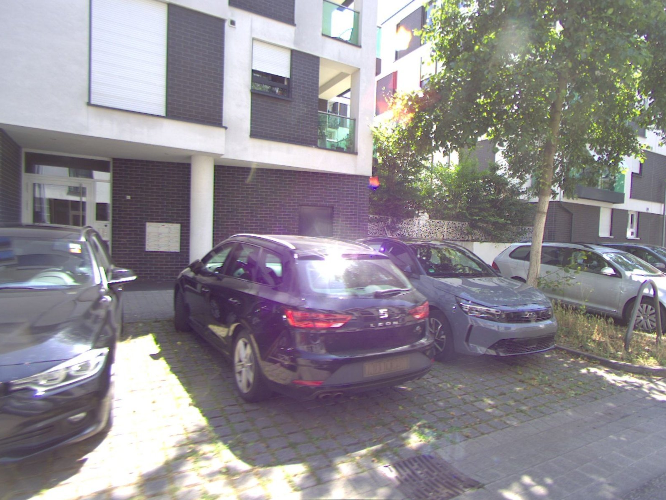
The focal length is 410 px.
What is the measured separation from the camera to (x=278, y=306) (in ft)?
10.8

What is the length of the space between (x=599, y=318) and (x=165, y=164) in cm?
1031

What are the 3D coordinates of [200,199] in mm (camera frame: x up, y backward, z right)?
(1136, -9744, -3098)

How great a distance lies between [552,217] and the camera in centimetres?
1614

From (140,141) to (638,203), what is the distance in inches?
849

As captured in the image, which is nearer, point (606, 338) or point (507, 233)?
point (606, 338)

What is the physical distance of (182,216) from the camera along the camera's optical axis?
35.8ft

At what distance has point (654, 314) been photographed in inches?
257

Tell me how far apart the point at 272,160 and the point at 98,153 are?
4.26m

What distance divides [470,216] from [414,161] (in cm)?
300

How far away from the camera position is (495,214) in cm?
1474

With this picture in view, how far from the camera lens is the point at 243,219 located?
1119 centimetres

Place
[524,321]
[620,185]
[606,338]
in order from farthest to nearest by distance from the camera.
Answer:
[620,185]
[606,338]
[524,321]

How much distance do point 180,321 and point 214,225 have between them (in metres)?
5.71

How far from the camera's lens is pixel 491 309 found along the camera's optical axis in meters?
4.69

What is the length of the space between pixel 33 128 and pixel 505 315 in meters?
8.76

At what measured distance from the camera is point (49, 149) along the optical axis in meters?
10.1

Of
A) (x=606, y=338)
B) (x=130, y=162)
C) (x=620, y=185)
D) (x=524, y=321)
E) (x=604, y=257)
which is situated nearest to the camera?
(x=524, y=321)

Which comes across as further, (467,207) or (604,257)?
(467,207)

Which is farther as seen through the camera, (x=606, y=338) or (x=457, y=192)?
(x=457, y=192)

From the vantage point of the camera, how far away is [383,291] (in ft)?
11.3

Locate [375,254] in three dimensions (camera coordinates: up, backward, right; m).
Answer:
(-0.04, -3.99, 0.42)

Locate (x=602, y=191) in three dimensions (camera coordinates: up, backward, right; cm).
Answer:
(239, -1690, 1149)
